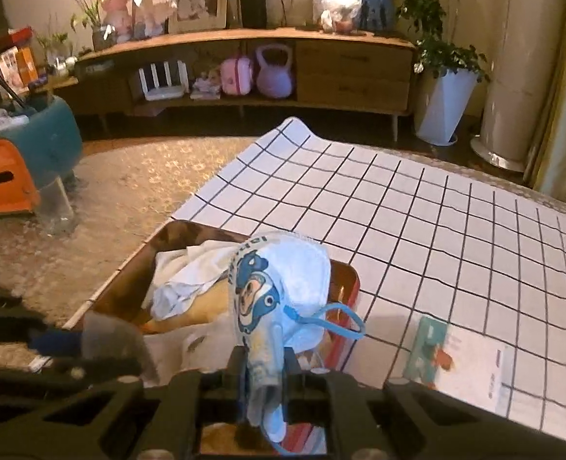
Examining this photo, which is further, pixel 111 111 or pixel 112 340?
pixel 111 111

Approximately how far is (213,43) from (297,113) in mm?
556

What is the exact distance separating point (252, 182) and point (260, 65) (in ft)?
4.25

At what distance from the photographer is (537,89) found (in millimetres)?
1216

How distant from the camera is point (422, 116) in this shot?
62.24 inches

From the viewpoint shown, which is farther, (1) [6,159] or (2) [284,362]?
(1) [6,159]

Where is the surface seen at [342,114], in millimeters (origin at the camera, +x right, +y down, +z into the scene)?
(308, -602, 1792)

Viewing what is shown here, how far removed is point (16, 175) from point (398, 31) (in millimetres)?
1753

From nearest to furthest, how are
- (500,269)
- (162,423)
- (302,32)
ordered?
1. (162,423)
2. (500,269)
3. (302,32)

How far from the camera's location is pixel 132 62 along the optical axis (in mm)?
1653

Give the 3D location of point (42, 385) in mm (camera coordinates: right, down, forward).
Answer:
(-103, 64, 119)

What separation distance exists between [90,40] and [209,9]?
74.4 centimetres

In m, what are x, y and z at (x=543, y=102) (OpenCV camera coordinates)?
(1.160, -0.604, 1.235)

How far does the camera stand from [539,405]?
0.23 meters

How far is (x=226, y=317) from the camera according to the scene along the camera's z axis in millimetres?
264

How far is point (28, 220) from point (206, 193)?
29.2 cm

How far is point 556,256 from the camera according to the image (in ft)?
1.24

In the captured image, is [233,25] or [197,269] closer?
[197,269]

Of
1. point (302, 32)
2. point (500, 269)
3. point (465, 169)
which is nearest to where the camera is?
point (500, 269)

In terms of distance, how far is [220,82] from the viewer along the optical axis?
1652 millimetres

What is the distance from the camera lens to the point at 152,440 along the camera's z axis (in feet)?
0.18

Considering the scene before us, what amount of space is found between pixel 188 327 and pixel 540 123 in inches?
66.75

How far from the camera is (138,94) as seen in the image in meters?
1.77
